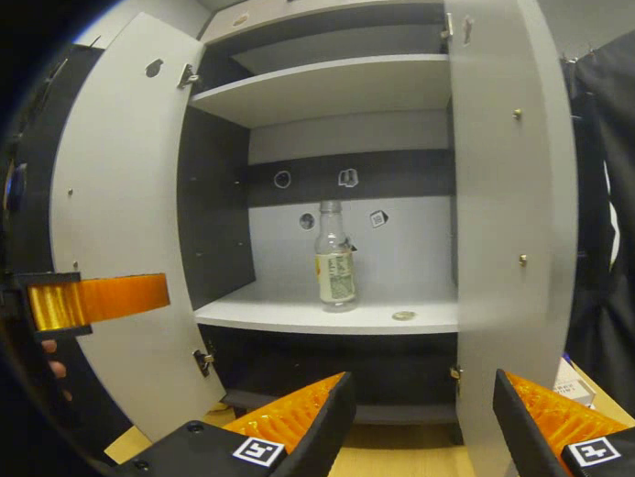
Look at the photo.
**what's the real distance the spot at pixel (601, 366) to the spot at pixel (487, 155)
I need it in meters. Round it. Leave out the unit.**
1.09

**From where this photo was taken, how far away is the spot at pixel (487, 155)? I need it in meters. Round it. Leave out the unit.**
0.19

**Could you estimate how far the spot at pixel (206, 93) is from the camera? I need it in meters. Round it. Leave out the unit.**
0.47

**Along the viewing direction, how far away is the spot at pixel (531, 287)? I need it in meters. Round it. Leave out the unit.**
0.12

**The spot at pixel (468, 104) — depth? I need it in meters. Round it. Leave out the unit.**
0.24

**Depth estimate for the spot at pixel (601, 366), please. I need it in meters. Round it. Leave out the unit.**
0.56

**Would you say the spot at pixel (439, 202) sits under 1 meter away from the camera?**
Yes.

**I want to know how far the spot at pixel (349, 135) is from the camera. I need it in meters. Round it. Leave out the unit.**
0.62

